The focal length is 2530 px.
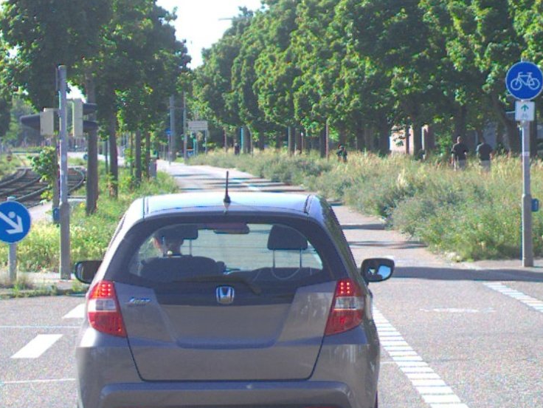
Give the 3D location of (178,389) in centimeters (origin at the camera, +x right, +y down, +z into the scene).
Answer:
(-48, 95, 1307)

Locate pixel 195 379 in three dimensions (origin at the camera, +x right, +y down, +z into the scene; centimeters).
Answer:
(-40, 90, 1307)

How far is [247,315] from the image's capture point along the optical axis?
13027 millimetres

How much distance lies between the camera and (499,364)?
2174 centimetres

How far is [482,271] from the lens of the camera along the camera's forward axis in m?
39.2

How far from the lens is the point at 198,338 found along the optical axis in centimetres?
1314

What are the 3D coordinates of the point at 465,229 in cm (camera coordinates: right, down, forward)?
(339, 44, 4407)

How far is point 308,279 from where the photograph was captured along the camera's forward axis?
14.6m

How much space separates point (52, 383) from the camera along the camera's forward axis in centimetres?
2046

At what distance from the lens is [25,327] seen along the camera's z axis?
1088 inches

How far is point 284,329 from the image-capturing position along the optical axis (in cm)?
1315

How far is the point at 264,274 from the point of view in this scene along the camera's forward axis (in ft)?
42.9
